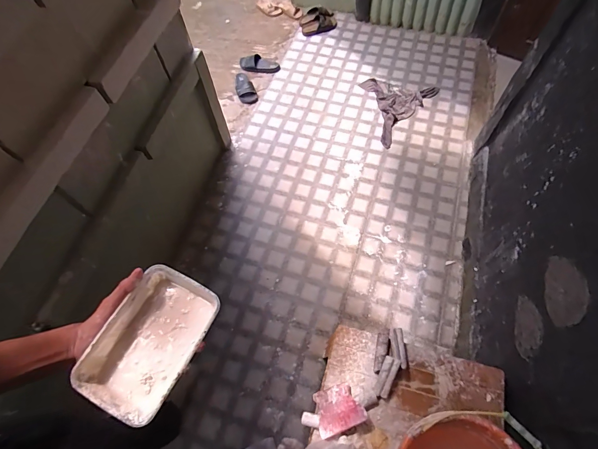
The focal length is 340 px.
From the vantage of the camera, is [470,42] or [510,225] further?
[470,42]

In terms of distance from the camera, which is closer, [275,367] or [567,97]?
[567,97]

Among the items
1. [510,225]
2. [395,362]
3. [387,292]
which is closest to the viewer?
[395,362]

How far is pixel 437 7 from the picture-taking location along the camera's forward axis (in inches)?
75.17

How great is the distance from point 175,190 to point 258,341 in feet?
2.229

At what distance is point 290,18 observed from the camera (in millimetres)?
2099

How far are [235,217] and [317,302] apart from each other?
21.09 inches

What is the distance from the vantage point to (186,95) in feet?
4.215

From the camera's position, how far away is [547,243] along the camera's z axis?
89.0cm

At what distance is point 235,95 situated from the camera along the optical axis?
1.868 metres

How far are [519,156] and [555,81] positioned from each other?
0.804 ft

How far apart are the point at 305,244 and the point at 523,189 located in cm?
83.8

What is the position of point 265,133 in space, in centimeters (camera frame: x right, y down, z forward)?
(-17.5, -47.4, 176.6)

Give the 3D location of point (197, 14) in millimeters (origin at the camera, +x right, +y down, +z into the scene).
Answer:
(-610, -1266, 2039)

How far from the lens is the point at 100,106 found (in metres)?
0.905

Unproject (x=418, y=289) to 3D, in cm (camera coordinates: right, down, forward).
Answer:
(49.6, 27.1, 140.4)

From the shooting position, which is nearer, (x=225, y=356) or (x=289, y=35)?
(x=225, y=356)

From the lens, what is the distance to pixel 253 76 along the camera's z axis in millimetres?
1932

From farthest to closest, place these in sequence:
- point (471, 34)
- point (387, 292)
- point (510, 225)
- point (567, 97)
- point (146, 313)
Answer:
point (471, 34) > point (387, 292) > point (510, 225) > point (567, 97) > point (146, 313)

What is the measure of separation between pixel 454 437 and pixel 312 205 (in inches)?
41.83

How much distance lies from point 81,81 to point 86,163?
0.667ft

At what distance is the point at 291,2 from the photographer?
2.138m

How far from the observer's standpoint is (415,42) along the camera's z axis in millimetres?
2030
